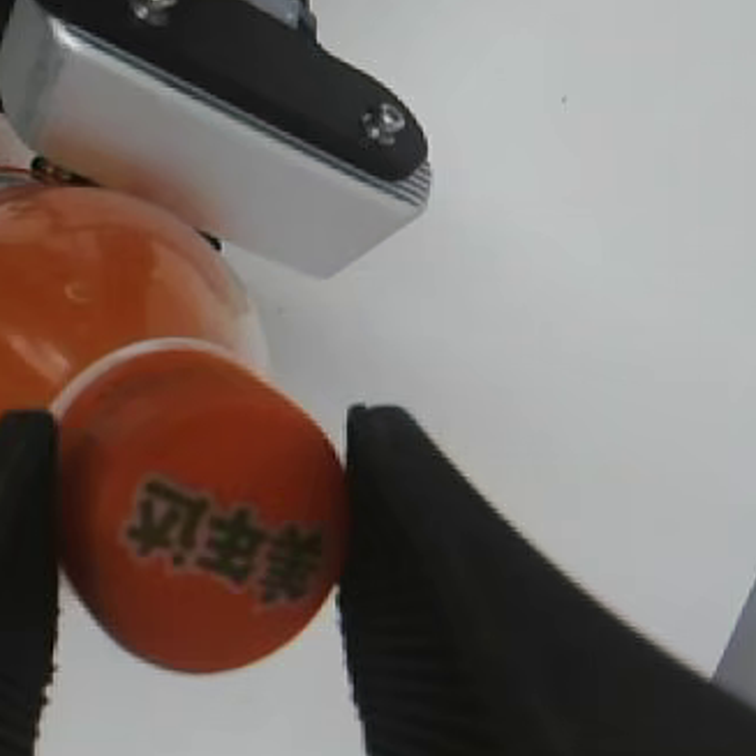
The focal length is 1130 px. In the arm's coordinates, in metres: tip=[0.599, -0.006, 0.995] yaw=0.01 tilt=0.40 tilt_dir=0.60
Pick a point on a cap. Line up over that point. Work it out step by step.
Cap: pixel (199, 532)
Going straight down, the gripper lands at: (205, 495)
Error right in the picture: about -0.006 m
Error up in the picture: about 0.002 m
Picture right, in the arm's axes = (cos(yaw), sin(yaw)) = (cos(0.01), sin(0.01)) = (1.000, 0.010)
Picture up, in the arm's axes = (-sin(yaw), cos(yaw)) = (-0.010, 1.000)
Move = error right * picture right + error up * picture up = -0.006 * (1.000, 0.010) + 0.002 * (-0.010, 1.000) = (-0.006, 0.002) m
Goal = tip + move = (0.599, -0.006) + (-0.006, 0.002) = (0.593, -0.004) m
Distance to move = sqrt((-0.006)^2 + 0.002^2) = 0.006 m
Lined up already (within 0.02 m)? 0.006 < 0.02, so yes
